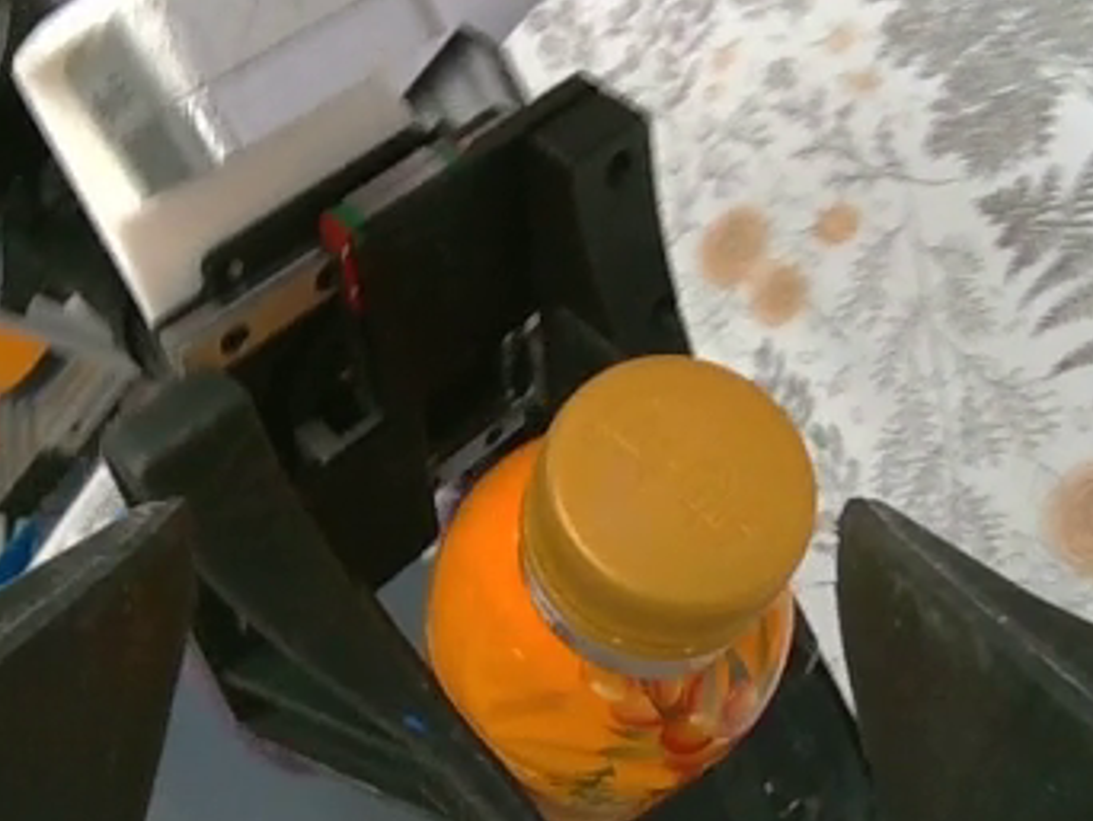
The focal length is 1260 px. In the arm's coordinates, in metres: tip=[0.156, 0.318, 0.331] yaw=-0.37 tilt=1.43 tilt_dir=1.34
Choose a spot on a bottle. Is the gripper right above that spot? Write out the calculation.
Bottle: pixel (612, 602)
Where the gripper would land: (669, 585)
Gap right in the picture ≈ -0.009 m
Gap up in the picture ≈ 0.000 m
Picture right, in the arm's axes = (cos(yaw), sin(yaw)) = (cos(-0.37), sin(-0.37)) = (0.932, -0.362)
Picture up, in the arm's axes = (-sin(yaw), cos(yaw)) = (0.362, 0.932)
Move = gap right · picture right + gap up · picture up = -0.009 · (0.932, -0.362) + 0.000 · (0.362, 0.932) = (-0.008, 0.003) m
Target = tip + move = (0.156, 0.318) + (-0.008, 0.003) = (0.148, 0.321) m
Length of the move = √((-0.008)² + 0.003²) = 0.009 m
Lined up (within 0.02 m)? 0.009 < 0.02, so yes
